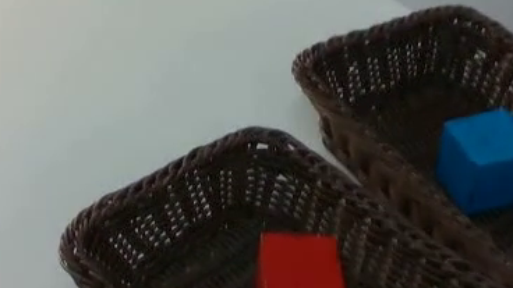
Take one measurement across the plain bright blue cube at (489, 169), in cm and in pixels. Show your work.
Actual size ≈ 6.9 cm
Endpoints: (476, 114), (498, 207)
Size in the image = √((498 − 476)² + (207 − 114)²) = 96 px
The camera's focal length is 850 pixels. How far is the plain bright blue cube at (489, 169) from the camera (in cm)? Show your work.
Distance = focal length × actual size / size in the image = 850 × 6.9 / 96 = 61.1 cm
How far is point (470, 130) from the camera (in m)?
0.607
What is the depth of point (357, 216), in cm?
56.4
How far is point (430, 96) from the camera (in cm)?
72.4
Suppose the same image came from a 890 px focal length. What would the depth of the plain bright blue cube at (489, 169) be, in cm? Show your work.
Distance = focal length × actual size / size in the image = 890 × 6.9 / 96 = 64.0 cm
